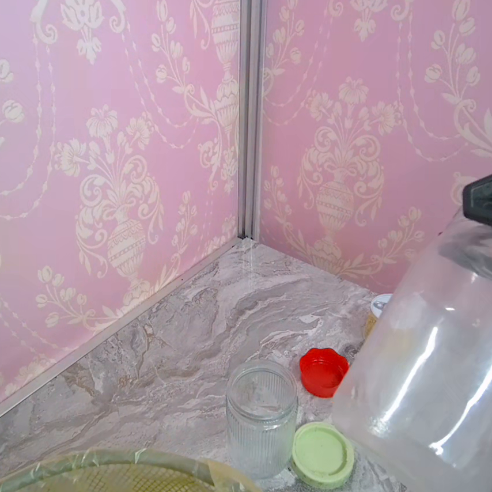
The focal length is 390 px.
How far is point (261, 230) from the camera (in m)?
0.929
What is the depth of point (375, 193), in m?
0.710
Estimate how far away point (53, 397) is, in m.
0.574
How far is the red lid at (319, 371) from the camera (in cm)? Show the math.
Real size ≈ 7.4 cm
Edge pixels: (308, 391), (333, 349)
Size in the image = √((333 − 308)² + (391 − 349)²) = 49 px
Distance = focal length × real size / size in the image = 390 × 7.4 / 49 = 58.9 cm
